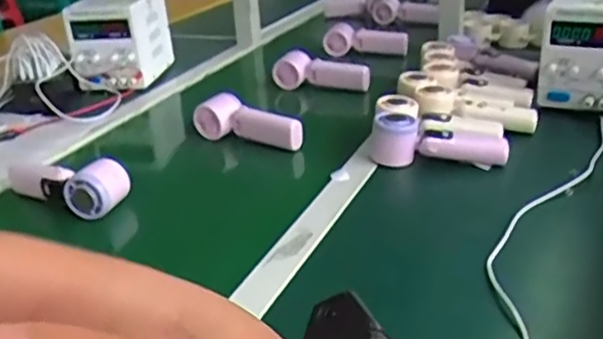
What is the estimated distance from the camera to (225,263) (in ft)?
3.578

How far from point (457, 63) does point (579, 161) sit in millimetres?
339

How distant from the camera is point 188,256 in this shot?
1.102 m

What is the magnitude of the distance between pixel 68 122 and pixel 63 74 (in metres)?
0.122

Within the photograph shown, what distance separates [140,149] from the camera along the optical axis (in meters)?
1.204

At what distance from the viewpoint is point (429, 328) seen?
622 millimetres

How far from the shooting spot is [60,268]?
12.5 centimetres

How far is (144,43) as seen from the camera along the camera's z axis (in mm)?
1160

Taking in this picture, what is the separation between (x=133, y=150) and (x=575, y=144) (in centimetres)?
78.2

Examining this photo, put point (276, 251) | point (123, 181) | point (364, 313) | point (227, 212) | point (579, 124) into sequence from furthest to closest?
point (227, 212) → point (579, 124) → point (123, 181) → point (276, 251) → point (364, 313)

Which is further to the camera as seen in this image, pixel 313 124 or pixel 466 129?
pixel 313 124

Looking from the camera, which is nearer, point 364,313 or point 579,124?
point 364,313

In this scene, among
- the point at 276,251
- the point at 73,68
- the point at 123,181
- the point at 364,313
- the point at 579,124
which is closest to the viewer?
the point at 364,313

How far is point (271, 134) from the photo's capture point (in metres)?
0.885

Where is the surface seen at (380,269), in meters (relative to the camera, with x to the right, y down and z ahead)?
(0.083, 0.104, 0.664)

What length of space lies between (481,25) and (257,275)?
85.5cm

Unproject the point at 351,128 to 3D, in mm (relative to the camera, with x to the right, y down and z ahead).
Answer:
(92, -75, 1168)

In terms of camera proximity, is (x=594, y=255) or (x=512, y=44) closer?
(x=594, y=255)

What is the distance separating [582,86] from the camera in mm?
852

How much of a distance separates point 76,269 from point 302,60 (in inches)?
39.68

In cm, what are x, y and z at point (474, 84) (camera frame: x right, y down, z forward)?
(25.6, -12.5, 93.6)

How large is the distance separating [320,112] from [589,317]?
2.174 ft

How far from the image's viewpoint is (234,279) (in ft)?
3.647
